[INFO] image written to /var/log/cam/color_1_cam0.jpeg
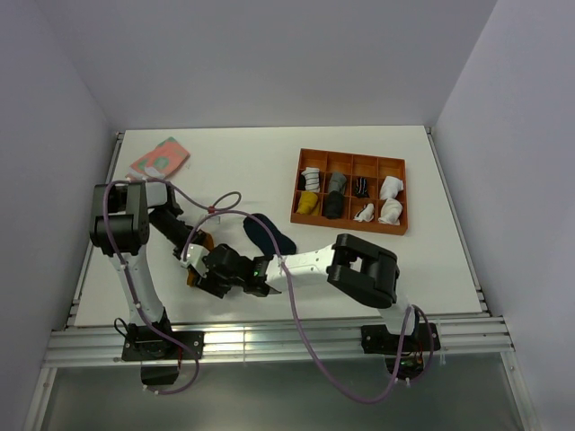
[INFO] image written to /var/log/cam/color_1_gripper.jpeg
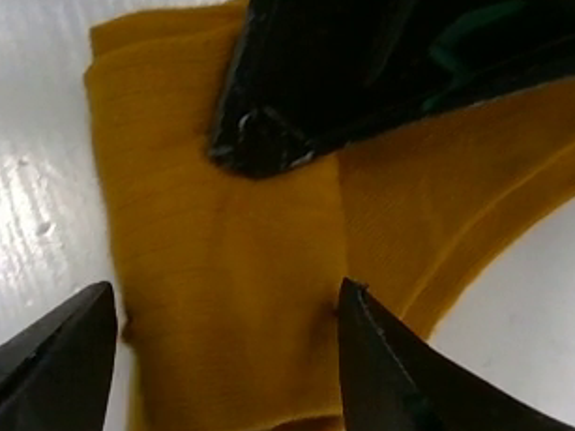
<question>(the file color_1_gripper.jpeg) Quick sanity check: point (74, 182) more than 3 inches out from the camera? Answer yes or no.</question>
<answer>yes</answer>
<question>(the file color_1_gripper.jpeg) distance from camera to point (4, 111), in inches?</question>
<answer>6.7 inches</answer>
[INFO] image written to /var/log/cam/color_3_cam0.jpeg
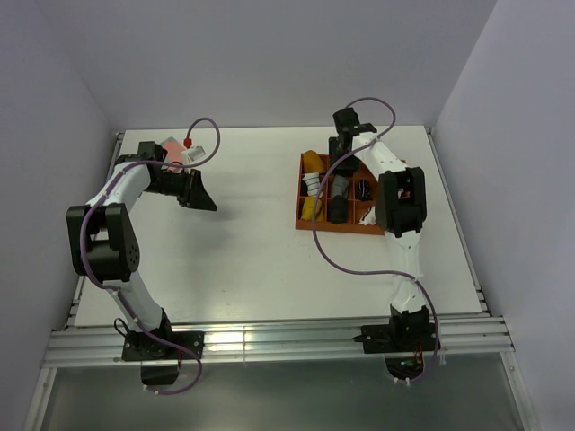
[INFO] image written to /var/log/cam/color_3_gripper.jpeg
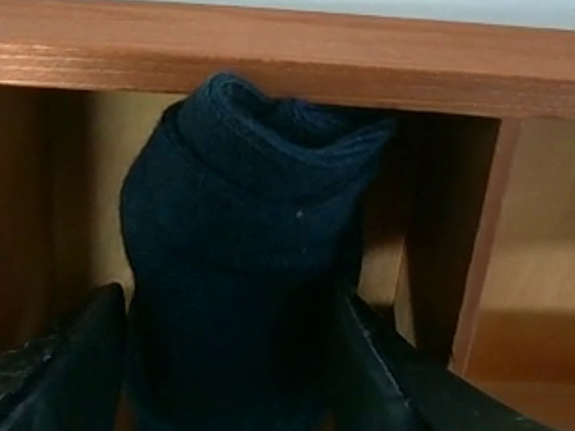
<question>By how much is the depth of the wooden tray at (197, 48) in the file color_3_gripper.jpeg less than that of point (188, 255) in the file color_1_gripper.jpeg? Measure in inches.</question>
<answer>1.6 inches</answer>
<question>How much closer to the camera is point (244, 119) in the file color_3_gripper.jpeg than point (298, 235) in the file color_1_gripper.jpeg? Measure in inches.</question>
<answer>2.0 inches</answer>
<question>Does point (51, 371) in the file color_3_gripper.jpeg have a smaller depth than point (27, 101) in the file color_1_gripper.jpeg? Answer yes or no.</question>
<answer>yes</answer>
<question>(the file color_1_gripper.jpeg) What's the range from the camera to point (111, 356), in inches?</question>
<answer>5.6 inches</answer>
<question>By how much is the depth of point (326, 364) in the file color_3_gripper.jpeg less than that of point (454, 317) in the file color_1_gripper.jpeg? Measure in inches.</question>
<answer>1.4 inches</answer>
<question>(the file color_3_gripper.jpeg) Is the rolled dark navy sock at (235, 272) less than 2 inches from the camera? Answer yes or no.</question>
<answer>no</answer>
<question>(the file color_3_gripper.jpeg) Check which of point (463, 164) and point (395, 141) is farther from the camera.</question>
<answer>point (395, 141)</answer>
